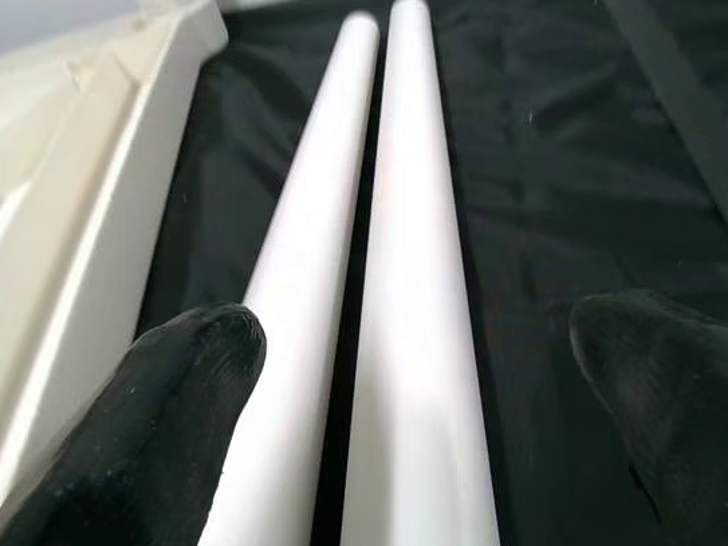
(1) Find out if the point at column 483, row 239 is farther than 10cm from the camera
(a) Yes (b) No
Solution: (a) Yes
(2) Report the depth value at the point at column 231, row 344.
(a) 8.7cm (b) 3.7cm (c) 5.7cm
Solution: (a) 8.7cm
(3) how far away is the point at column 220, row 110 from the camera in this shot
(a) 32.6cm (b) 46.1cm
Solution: (a) 32.6cm
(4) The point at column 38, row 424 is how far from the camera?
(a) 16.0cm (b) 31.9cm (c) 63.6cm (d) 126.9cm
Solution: (a) 16.0cm
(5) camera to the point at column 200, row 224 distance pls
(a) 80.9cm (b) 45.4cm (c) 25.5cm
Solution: (c) 25.5cm
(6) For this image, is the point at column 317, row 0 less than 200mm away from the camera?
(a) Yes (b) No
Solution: (b) No
